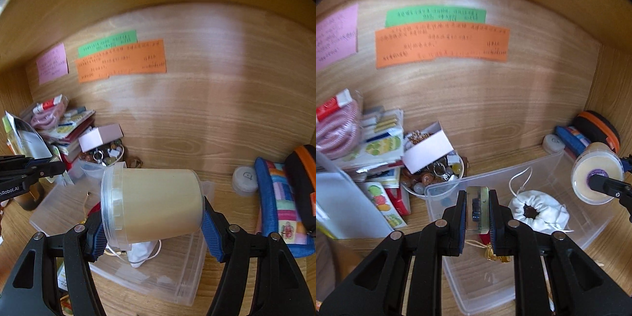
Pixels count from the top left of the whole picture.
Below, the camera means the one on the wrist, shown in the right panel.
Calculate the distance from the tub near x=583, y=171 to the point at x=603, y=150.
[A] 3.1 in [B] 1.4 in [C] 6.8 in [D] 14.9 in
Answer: B
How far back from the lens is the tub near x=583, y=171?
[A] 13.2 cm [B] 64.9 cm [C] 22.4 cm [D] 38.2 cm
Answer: A
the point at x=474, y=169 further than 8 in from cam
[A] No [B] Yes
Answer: B
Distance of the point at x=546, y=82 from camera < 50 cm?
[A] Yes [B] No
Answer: A
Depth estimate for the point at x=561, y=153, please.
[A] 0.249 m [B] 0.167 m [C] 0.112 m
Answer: A
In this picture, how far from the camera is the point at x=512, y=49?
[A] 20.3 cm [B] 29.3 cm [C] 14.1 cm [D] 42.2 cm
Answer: A
